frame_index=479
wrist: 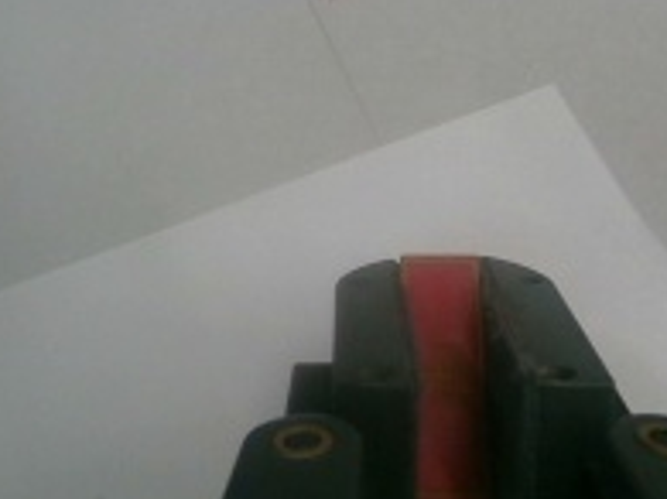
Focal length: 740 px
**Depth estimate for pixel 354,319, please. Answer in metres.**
0.093

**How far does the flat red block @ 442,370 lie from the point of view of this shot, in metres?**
0.096

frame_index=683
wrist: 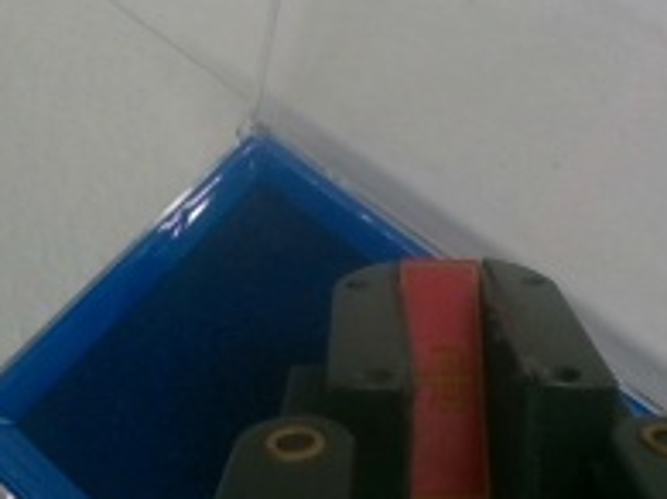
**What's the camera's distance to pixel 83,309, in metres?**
0.142

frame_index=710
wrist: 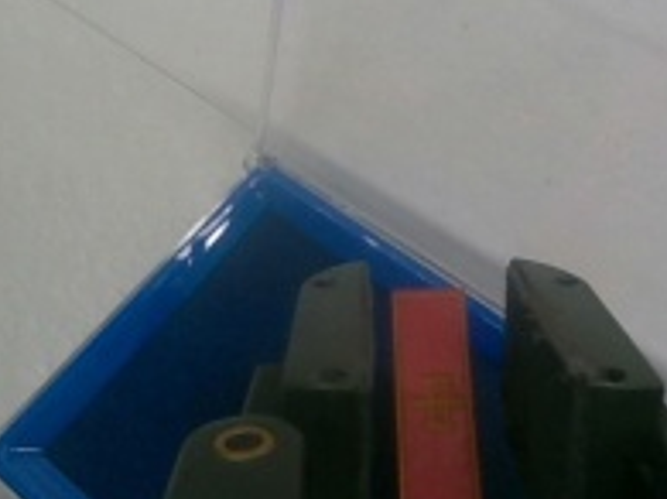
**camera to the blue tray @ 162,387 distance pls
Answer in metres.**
0.144

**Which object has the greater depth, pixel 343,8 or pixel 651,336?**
pixel 343,8

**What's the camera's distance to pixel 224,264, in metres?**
0.156

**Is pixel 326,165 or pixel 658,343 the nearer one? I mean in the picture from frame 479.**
pixel 658,343

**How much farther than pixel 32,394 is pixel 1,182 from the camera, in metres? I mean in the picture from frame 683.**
0.040

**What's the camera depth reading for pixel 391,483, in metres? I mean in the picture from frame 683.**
0.080

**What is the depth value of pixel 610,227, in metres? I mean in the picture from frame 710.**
0.169

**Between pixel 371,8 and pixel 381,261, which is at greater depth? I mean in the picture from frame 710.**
pixel 371,8

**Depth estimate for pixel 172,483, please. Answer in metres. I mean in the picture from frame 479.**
0.128

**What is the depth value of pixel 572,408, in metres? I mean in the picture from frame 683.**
0.074

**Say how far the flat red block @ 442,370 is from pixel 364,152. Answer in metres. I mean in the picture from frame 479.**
0.070

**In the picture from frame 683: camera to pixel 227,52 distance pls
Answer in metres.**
0.190

